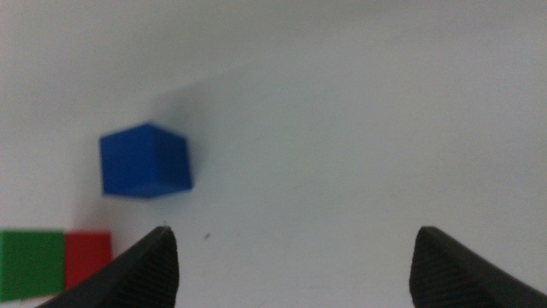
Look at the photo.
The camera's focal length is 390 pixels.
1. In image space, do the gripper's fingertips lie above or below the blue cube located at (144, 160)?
Below
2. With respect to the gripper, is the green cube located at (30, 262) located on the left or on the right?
Left
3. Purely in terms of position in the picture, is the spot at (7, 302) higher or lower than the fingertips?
Lower
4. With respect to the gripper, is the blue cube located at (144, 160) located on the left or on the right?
Left
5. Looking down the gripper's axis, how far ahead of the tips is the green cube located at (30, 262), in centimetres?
11.7 centimetres
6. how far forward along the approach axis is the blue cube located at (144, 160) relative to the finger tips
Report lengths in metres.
0.175 metres
